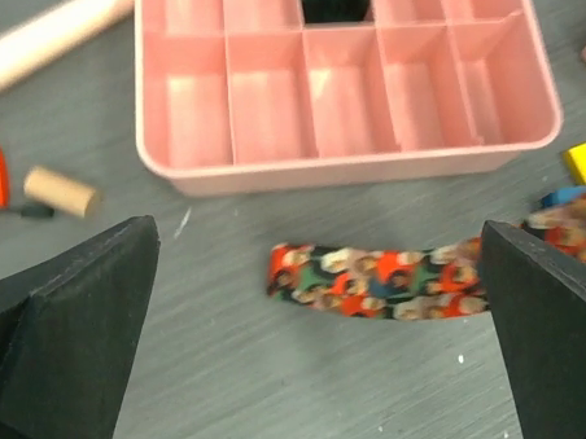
Relative to the pale wooden roller, is steering to the left a move away from or toward it?
toward
If the pale wooden roller must leave the photo by the nearest side, which way does it travel, left or right?
left
